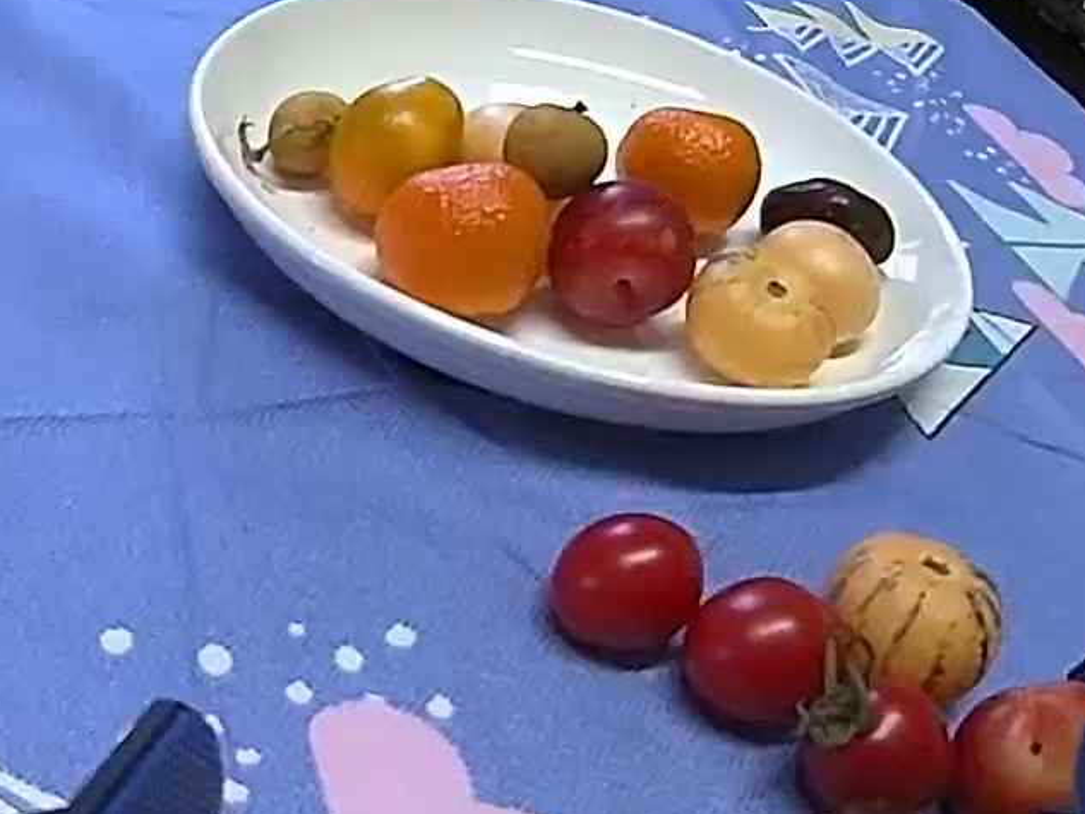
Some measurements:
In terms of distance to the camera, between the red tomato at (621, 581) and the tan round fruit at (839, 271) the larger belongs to the tan round fruit.
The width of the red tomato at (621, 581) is 3 centimeters.
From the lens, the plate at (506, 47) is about 40 centimeters away.
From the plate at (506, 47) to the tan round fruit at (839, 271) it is 18 centimeters.
